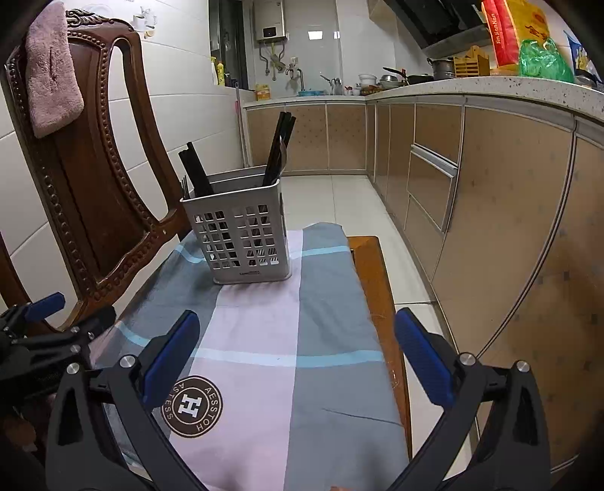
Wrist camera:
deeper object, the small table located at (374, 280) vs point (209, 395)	small table located at (374, 280)
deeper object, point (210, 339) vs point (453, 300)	point (453, 300)
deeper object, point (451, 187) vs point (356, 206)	point (356, 206)
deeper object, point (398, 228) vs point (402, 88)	point (398, 228)
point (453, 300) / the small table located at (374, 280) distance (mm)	498
